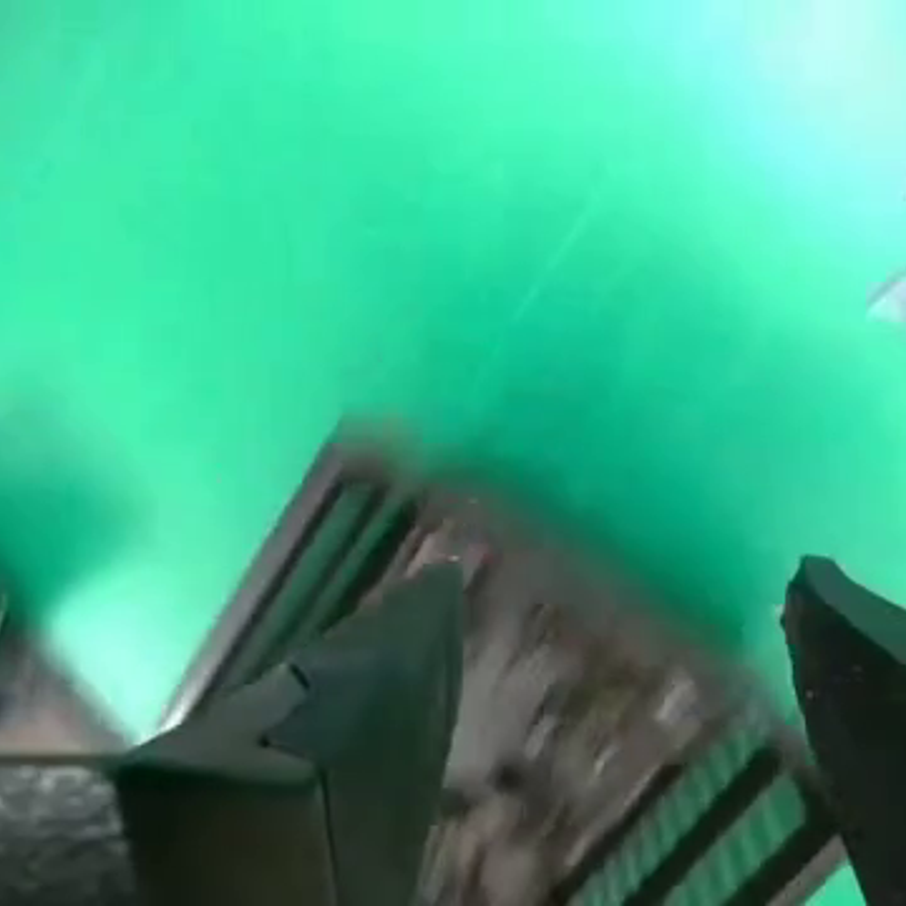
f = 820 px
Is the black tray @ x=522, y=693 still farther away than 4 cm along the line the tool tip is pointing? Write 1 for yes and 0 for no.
1
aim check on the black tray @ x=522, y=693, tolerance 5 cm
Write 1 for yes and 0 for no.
0
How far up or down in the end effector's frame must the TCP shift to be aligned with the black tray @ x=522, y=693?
down 6.5 cm
